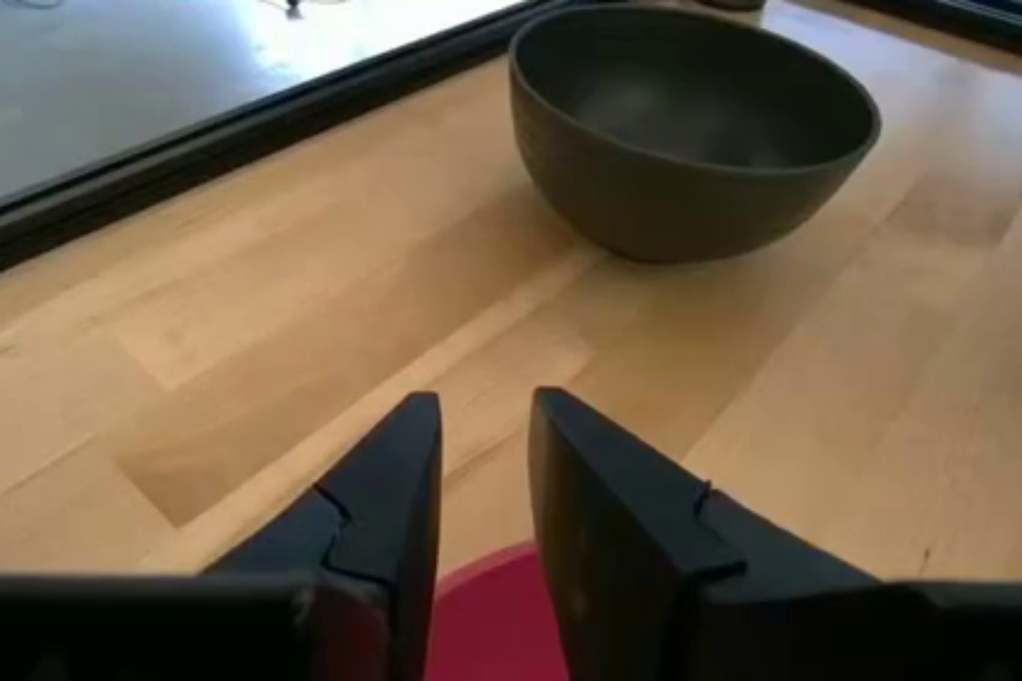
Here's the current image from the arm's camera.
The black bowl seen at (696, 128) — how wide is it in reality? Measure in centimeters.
The breadth of the black bowl seen at (696, 128) is about 14.3 centimeters.
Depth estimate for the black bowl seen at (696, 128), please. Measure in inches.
From the viewpoint of this photo, the black bowl seen at (696, 128) is 15.3 inches away.
